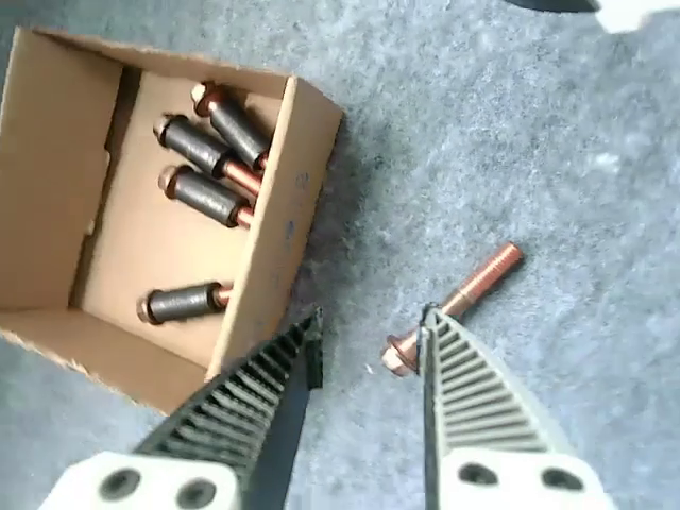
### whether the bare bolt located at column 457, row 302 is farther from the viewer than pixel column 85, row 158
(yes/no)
No.

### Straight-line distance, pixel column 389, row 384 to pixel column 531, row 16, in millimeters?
Approximately 172 mm.

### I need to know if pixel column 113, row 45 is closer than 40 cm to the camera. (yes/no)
Yes.

